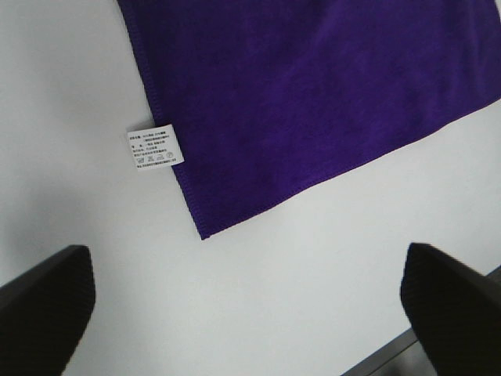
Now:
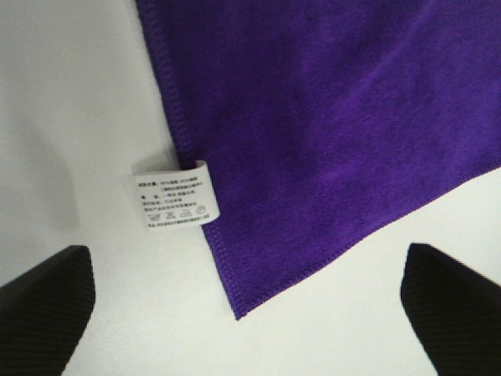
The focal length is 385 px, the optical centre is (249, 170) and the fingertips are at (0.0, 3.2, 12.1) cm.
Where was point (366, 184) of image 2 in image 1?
[295, 149]
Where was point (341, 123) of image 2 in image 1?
[270, 106]
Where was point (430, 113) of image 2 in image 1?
[343, 100]
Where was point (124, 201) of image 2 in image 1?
[122, 151]
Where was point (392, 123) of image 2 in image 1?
[311, 107]
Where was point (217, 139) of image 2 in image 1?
[180, 112]
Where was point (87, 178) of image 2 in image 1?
[99, 134]
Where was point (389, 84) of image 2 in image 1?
[304, 79]
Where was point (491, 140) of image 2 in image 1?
[404, 122]
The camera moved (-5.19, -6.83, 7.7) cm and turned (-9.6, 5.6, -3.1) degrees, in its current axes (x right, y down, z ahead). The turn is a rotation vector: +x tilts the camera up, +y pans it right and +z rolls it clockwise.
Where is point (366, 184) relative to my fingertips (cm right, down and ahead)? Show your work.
Same point in image 1: (295, 149)
Lens distortion: small
With the camera's turn undone = (295, 149) rotated by (9.6, -5.6, 3.1) degrees = (261, 85)
Parallax in x = 261 - 366 = -105 px
Pixels from centre = 261 - 249 = 12 px
Depth = (focal length × move right - pixels from centre × move ahead) / parallax = (385 × (-5.19) - 12 × 7.7) / (-105) = (-1998.15 - 92.4) / (-105) = -2090.55 / (-105) = 19.9 cm
Right of the camera = (x - centre x) × depth / focal length = (366 - 249) × 19.9 / 385 = 6.0 cm
Down from the camera = (y - centre y) × depth / focal length = (184 - 170) × 19.9 / 385 = 0.7 cm
From the fingertips = (right, down, depth) - fingertips = (6.0, 0.7, 19.9) - (0.0, 3.2, 12.1) = (6.0, -2.5, 7.8) cm
Would closing now pinch that exact spot? no
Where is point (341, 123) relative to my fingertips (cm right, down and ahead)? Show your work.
Same point in image 1: (270, 106)
Lens distortion: small
With the camera's turn undone = (270, 106) rotated by (9.6, -5.6, 3.1) degrees = (238, 38)
Parallax in x = 238 - 341 = -103 px
Pixels from centre = 238 - 249 = -11 px
Depth = (focal length × move right - pixels from centre × move ahead) / parallax = (385 × (-5.19) - (-11) × 7.7) / (-103) = (-1998.15 - (-84.7)) / (-103) = -1913.45 / (-103) = 18.6 cm
Right of the camera = (x - centre x) × depth / focal length = (341 - 249) × 18.6 / 385 = 4.4 cm
Down from the camera = (y - centre y) × depth / focal length = (123 - 170) × 18.6 / 385 = -2.3 cm
From the fingertips = (right, down, depth) - fingertips = (4.4, -2.3, 18.6) - (0.0, 3.2, 12.1) = (4.4, -5.5, 6.5) cm
Would closing now pinch that exact spot? no
